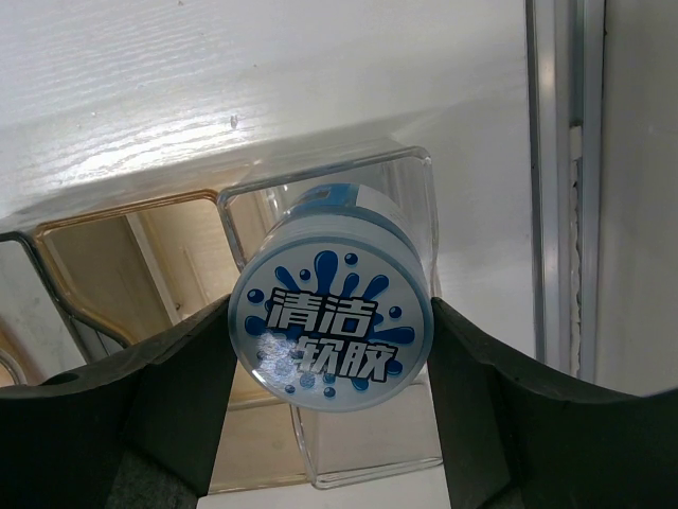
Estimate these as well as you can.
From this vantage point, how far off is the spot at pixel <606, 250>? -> Approximately 27.3 cm.
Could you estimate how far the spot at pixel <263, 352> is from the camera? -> Close to 12.8 cm.
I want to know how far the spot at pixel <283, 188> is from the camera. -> I'd say 15.1 cm.
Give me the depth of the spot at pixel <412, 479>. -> Close to 30.6 cm.
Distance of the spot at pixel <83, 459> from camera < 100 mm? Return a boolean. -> true
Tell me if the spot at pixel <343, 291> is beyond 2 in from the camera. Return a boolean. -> true
